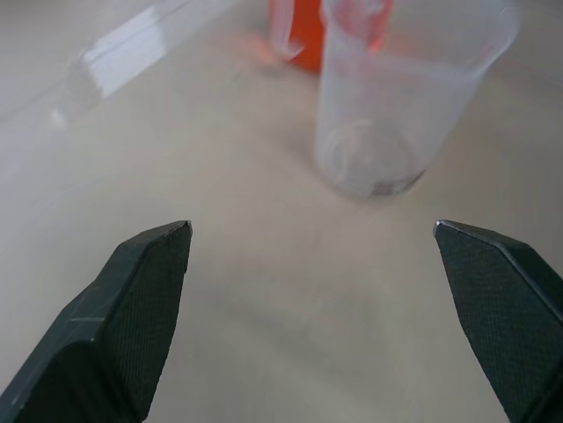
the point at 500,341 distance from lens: 7 cm
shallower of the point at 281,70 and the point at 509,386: the point at 509,386
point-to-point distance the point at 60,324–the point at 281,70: 22 cm
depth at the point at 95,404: 6 cm
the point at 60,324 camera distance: 6 cm
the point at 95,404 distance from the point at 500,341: 8 cm
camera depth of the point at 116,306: 6 cm
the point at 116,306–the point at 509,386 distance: 8 cm
